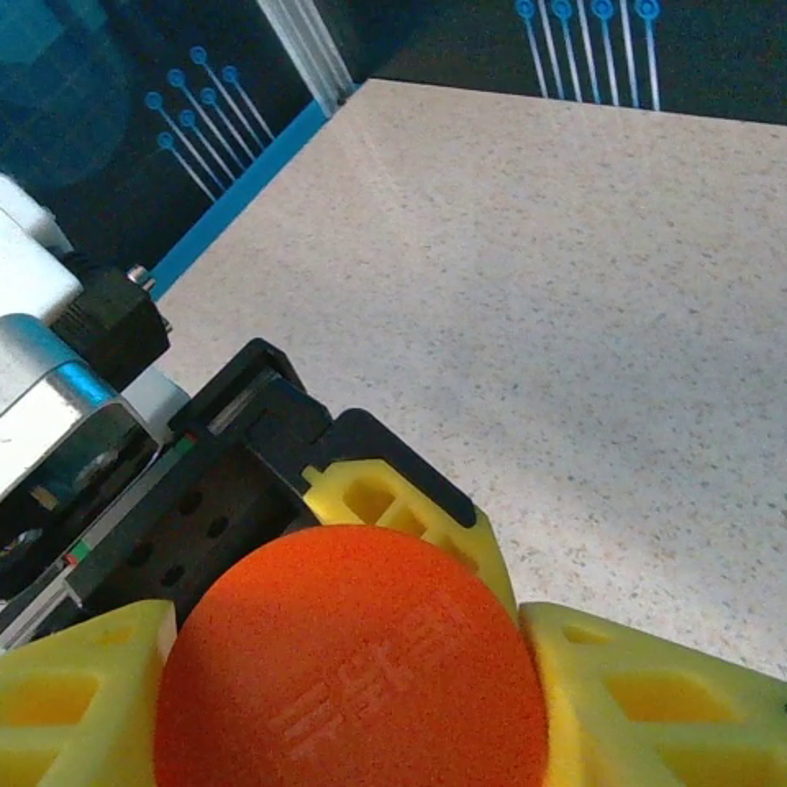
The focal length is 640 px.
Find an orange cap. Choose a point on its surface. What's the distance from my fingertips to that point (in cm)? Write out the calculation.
Where the fingertips would meet: at (351, 638), depth ≈ 9.3 cm
Orange cap: at (348, 656), depth ≈ 7.6 cm
Ahead = object depth - fingertip depth = 7.6 - 9.3 = -1.7 cm
Right of the fingertips ≈ -0.1 cm
Down from the fingertips ≈ -0.4 cm
Distance = √(ahead² + right² + down²) = √((-1.7)² + (-0.1)² + (-0.4)²) = 1.7 cm
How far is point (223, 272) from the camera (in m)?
0.69
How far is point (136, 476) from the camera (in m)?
0.15
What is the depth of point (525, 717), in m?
0.07
